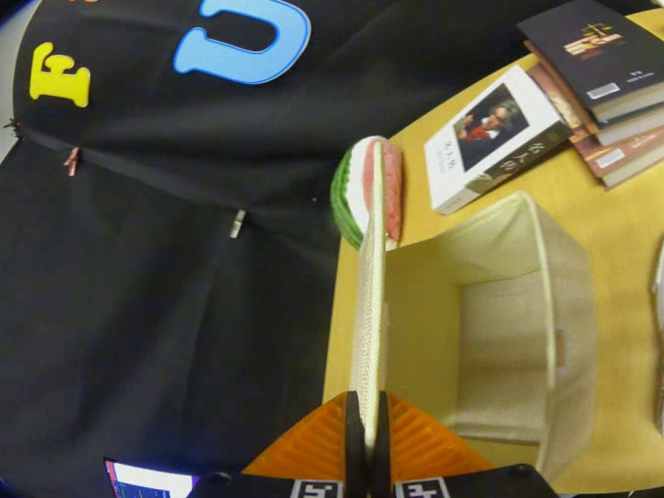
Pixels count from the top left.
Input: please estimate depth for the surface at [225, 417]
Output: 83.7 cm
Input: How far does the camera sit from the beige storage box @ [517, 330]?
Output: 34.4 cm
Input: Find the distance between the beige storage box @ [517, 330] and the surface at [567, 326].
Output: 17.5 cm
